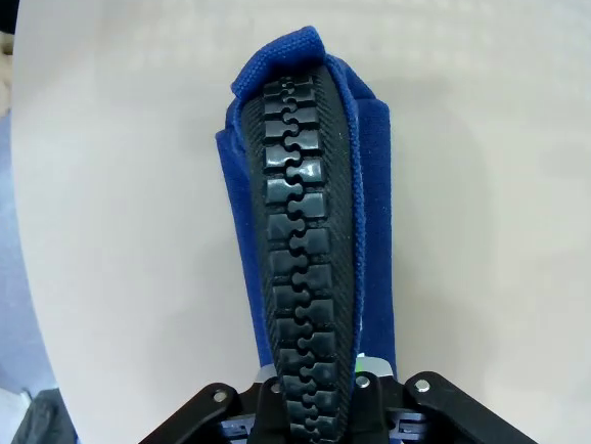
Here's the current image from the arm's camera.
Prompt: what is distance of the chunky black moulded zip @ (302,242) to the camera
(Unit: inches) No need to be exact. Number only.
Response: 3

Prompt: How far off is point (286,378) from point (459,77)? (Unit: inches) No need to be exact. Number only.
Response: 6

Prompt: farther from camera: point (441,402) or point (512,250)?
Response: point (512,250)

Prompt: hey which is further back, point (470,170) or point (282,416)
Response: point (470,170)

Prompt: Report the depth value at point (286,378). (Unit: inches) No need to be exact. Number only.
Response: 3

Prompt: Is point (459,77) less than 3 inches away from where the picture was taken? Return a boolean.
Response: false

